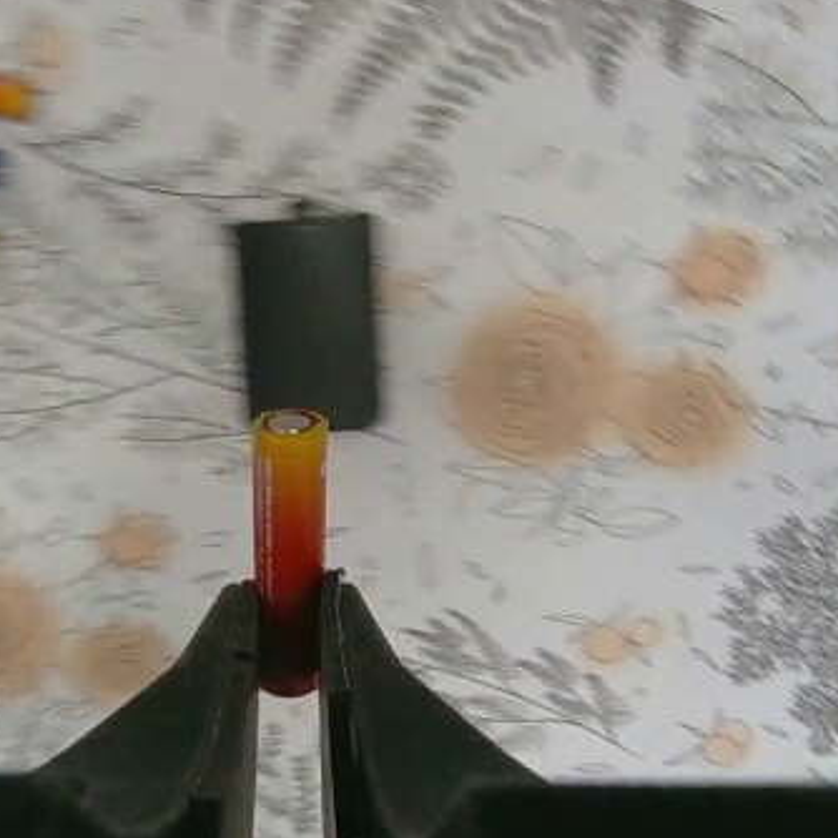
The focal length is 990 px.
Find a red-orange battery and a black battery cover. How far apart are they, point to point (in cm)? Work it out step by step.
Red-orange battery: pixel (289, 530), depth ≈ 13.7 cm
Black battery cover: pixel (307, 319), depth ≈ 25.9 cm
Offset in the image plane ≈ 4.9 cm
Depth offset = 25.9 - 13.7 = 12.2 cm
Total distance = sqrt(offset in the image plane^2 + depth offset^2) = sqrt(4.9^2 + 12.2^2) = 13.1 cm
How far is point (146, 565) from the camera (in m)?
0.28
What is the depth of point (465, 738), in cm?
8.7
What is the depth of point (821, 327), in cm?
25.5
